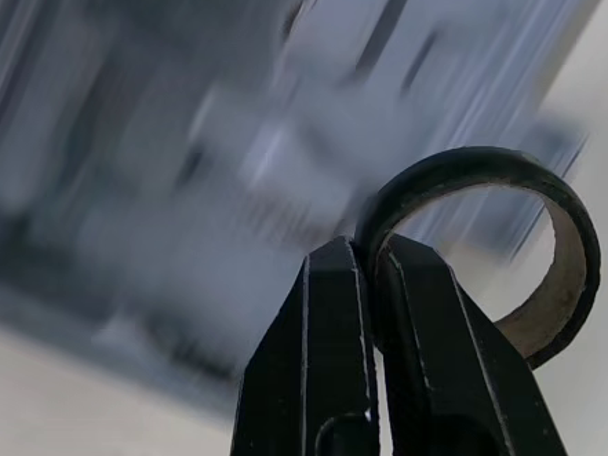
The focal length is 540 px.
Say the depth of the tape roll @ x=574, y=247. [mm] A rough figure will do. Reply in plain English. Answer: The tape roll @ x=574, y=247 is at a depth of 85 millimetres.
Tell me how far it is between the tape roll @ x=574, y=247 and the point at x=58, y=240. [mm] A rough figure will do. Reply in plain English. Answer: distance from the tape roll @ x=574, y=247 to the point at x=58, y=240 is roughly 132 millimetres
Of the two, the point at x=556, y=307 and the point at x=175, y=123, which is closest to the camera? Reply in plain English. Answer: Of the point at x=556, y=307 and the point at x=175, y=123, the shallower in depth is the point at x=556, y=307.
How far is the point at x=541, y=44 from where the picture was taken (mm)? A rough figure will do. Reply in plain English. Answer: From the viewpoint of this photo, the point at x=541, y=44 is 145 millimetres away.
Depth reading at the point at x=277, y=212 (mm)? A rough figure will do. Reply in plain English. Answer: From the lens, the point at x=277, y=212 is about 154 millimetres away.
